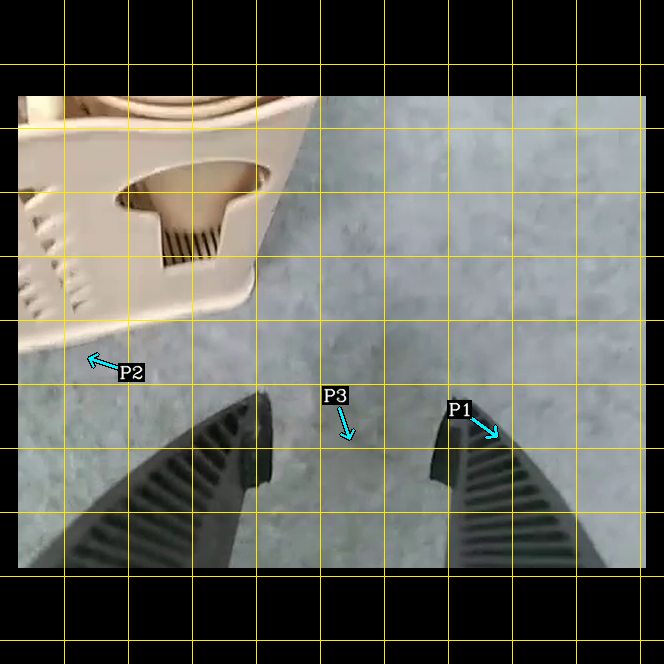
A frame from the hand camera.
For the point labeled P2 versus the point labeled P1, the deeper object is the point labeled P2.
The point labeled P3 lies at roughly 289 millimeters from the camera.
